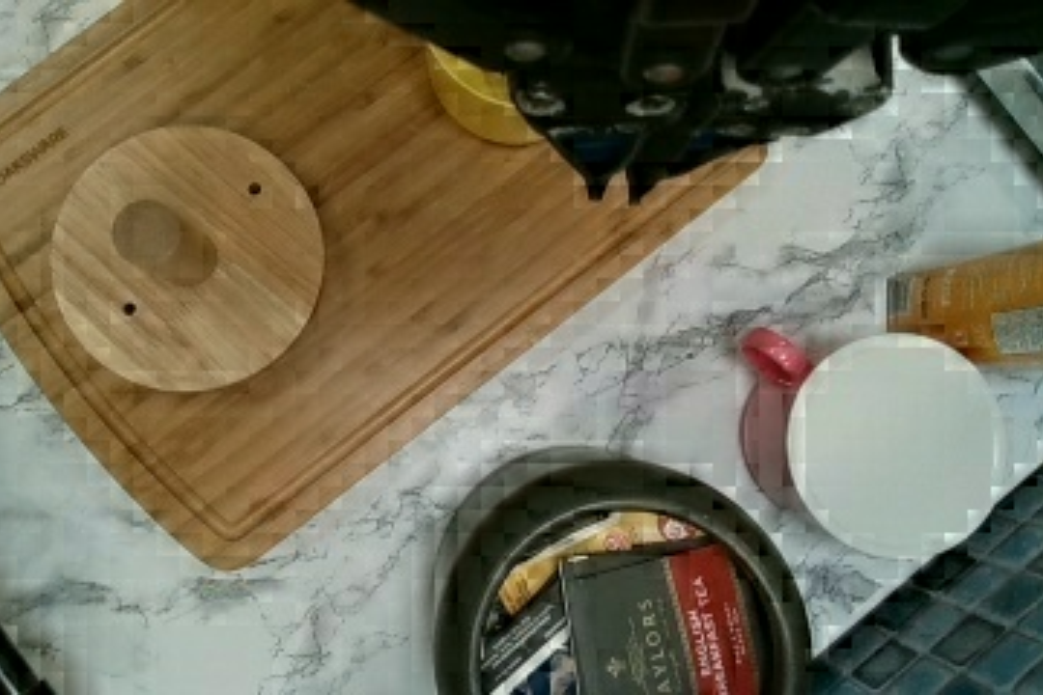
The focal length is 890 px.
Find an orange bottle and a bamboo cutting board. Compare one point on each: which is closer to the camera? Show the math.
Orange bottle: pixel (977, 296), depth ≈ 44.7 cm
Bamboo cutting board: pixel (412, 334), depth ≈ 50.1 cm
Depths: 44.7 < 50.1
Closer: orange bottle
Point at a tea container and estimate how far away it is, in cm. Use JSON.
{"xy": [470, 537], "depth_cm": 39.3}
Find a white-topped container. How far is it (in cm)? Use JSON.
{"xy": [893, 441], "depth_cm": 44.0}
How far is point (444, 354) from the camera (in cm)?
50.2
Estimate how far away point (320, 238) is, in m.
0.477
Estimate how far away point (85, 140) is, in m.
0.501
